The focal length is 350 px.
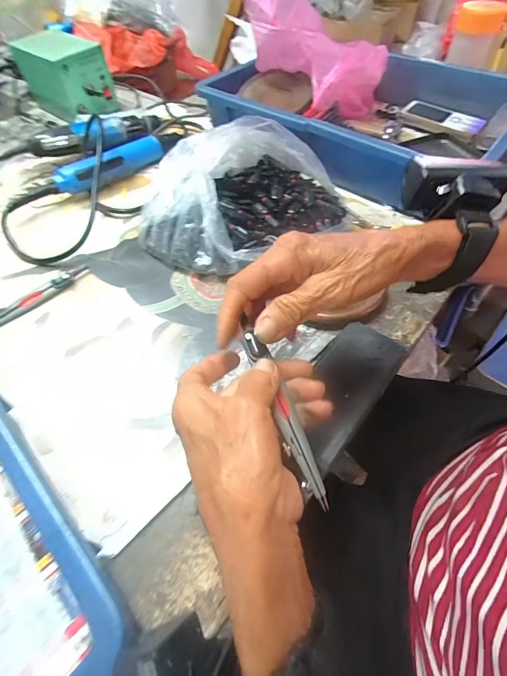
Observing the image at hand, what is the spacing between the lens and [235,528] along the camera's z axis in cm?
13.9

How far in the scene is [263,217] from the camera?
409 millimetres

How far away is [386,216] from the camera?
0.452 meters

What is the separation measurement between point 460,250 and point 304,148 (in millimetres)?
261

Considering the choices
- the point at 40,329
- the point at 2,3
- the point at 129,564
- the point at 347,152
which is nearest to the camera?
the point at 129,564

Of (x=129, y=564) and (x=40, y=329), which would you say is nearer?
(x=129, y=564)

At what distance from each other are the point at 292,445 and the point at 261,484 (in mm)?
57

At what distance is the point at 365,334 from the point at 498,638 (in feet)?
0.731

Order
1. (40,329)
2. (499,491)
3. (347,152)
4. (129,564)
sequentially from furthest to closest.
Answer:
(347,152)
(40,329)
(499,491)
(129,564)

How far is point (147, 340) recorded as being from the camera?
1.158ft

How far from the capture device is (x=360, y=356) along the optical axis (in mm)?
319

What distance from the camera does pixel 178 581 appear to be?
23.4cm

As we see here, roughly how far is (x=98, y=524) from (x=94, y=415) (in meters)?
0.089

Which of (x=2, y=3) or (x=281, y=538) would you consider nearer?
(x=281, y=538)

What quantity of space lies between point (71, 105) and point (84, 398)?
0.563m

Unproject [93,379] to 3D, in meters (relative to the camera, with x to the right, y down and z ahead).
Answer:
(-0.148, 0.039, 0.328)

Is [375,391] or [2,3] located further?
[2,3]

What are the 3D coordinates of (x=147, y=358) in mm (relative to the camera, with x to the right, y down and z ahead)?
(-103, 19, 341)

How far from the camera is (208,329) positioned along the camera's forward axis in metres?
0.357

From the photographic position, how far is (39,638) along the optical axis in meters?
0.213

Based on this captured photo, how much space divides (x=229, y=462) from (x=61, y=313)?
0.311 m

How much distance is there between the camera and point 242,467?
0.149m

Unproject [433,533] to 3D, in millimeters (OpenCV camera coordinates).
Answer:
(149, 161, 291)
